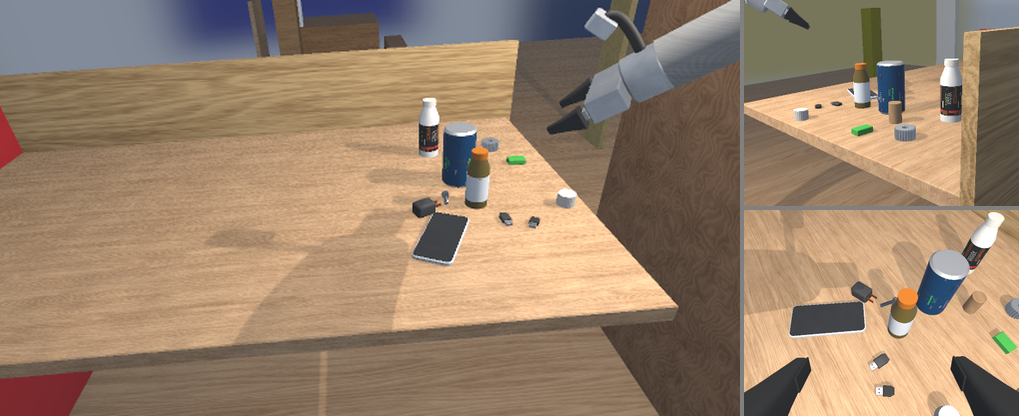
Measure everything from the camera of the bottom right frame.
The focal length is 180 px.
Q: Now determine: the bottle near 902,313 or the phone near 827,319, which is farther from the camera?
A: The phone
Q: If you measured straight from the bolt near 888,302 to the bottle near 902,313 with a ruler, what would you get (inches)?
A: 4.2 inches
Q: distance camera the plug near 885,390
I need it in inches.
A: 11.9 inches
Q: Quick one: depth of the can near 941,281 (inches)?
A: 11.5 inches
Q: For my depth test, please say which of the bolt near 888,302 and the spot at pixel 770,251 is the farther object.
A: The spot at pixel 770,251
